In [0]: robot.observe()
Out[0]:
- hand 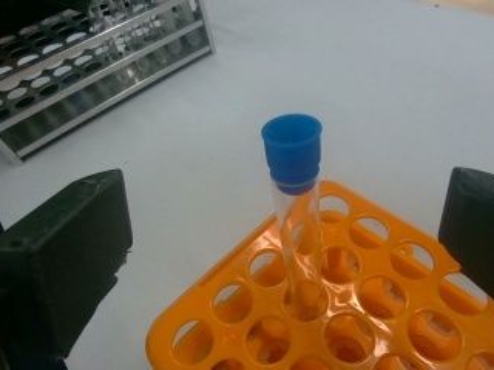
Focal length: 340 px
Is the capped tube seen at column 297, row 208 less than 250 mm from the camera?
Yes
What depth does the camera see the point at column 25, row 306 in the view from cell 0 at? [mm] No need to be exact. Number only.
62
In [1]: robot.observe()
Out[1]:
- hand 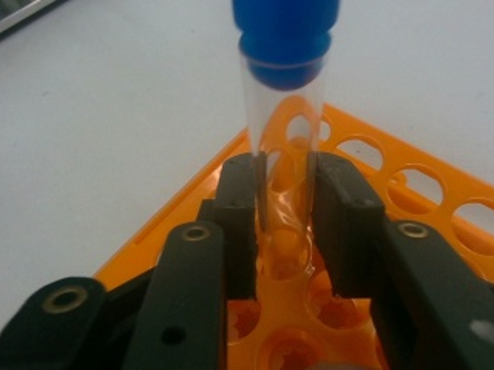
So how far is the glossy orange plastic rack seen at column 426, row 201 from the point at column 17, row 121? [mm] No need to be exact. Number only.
244
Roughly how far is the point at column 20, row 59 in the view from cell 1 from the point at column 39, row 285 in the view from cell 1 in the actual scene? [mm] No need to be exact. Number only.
186
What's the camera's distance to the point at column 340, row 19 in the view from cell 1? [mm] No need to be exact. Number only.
237
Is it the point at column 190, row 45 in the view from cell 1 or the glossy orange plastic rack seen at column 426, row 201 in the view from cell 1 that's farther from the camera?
point at column 190, row 45 in the view from cell 1
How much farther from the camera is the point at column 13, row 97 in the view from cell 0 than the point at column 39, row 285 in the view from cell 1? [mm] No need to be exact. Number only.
142
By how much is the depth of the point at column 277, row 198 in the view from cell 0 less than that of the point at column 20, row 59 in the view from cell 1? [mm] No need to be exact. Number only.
155
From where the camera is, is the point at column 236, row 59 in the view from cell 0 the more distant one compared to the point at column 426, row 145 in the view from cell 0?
Yes
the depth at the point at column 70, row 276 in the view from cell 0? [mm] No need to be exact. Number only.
68
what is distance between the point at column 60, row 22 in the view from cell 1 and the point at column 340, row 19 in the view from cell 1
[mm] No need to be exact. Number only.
222
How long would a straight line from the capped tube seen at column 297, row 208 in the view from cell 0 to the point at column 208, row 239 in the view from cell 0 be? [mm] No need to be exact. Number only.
136
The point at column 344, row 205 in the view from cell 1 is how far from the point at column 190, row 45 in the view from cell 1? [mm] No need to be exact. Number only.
209
